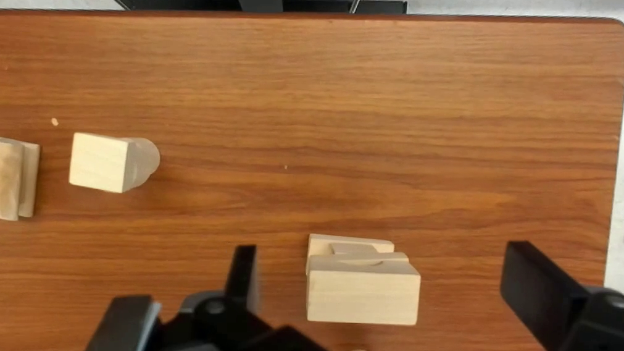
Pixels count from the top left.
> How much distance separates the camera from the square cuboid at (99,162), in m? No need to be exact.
0.26 metres or so.
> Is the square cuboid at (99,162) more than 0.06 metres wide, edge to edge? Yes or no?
no
